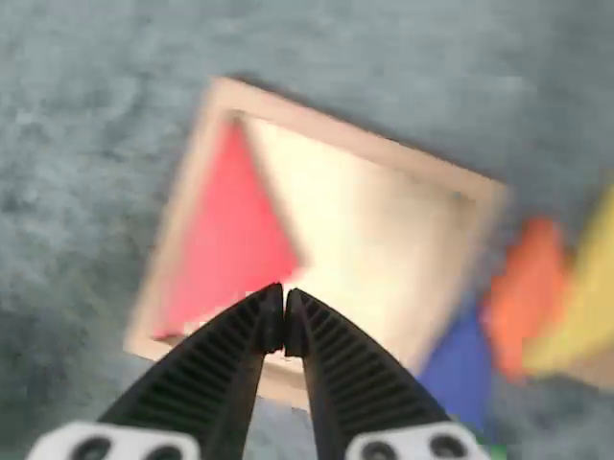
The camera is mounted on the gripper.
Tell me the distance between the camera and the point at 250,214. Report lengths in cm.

around 17.9 centimeters

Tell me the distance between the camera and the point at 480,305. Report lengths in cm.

around 19.2 centimeters

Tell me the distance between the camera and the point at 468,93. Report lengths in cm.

around 17.7 centimeters

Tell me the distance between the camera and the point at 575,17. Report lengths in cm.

around 17.0 centimeters

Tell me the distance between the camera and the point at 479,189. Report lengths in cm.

around 17.9 centimeters

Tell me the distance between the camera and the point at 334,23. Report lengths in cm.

around 17.4 centimeters

